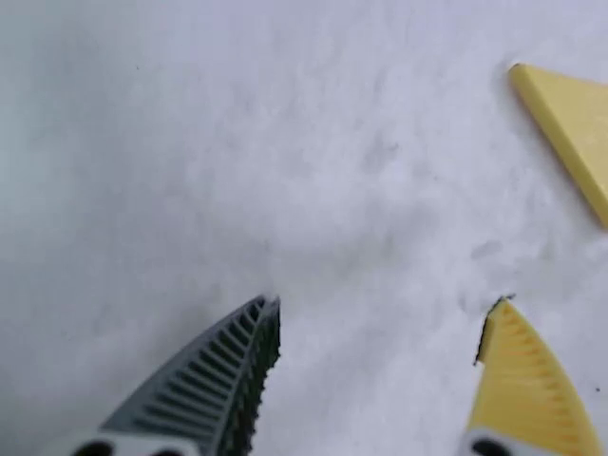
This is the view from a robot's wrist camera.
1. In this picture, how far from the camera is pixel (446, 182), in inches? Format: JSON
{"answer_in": 5.6}
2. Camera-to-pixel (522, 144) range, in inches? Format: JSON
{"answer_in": 5.6}
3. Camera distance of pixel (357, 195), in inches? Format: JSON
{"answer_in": 5.6}
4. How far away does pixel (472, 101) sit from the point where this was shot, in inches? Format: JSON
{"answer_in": 5.6}
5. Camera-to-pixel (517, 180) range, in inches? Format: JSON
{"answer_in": 5.6}
